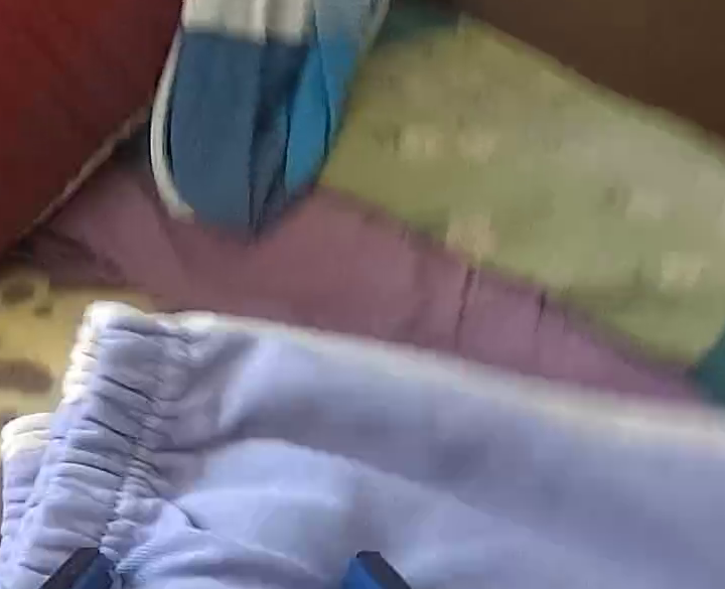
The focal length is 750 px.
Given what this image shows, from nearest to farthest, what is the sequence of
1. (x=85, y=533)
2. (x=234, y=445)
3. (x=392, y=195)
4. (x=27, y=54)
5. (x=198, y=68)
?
(x=85, y=533)
(x=234, y=445)
(x=27, y=54)
(x=198, y=68)
(x=392, y=195)

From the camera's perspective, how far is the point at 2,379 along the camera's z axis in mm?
288

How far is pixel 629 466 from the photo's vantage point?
0.17 meters

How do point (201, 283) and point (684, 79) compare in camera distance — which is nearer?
point (201, 283)

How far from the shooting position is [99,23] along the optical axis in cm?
31.1

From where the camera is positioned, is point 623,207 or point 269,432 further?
point 623,207

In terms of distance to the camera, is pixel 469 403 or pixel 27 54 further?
pixel 27 54

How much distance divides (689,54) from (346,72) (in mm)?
346

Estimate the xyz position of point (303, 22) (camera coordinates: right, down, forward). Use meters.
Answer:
(-0.025, -0.138, 0.363)

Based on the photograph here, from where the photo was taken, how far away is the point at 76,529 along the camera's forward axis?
13.8 centimetres

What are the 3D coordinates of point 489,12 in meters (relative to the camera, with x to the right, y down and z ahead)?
(0.115, -0.242, 0.609)

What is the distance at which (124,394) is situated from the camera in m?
0.15

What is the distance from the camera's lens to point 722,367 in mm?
321

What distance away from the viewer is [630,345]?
1.071 ft

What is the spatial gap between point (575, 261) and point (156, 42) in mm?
223

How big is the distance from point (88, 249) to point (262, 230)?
8.6 cm

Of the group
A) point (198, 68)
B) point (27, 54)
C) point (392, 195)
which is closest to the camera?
point (27, 54)

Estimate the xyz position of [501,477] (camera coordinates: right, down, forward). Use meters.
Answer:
(0.033, 0.041, 0.170)

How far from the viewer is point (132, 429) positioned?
0.15m

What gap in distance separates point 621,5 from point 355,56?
1.040ft

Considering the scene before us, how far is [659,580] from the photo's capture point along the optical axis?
17.3 centimetres

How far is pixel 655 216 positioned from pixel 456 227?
0.13 meters
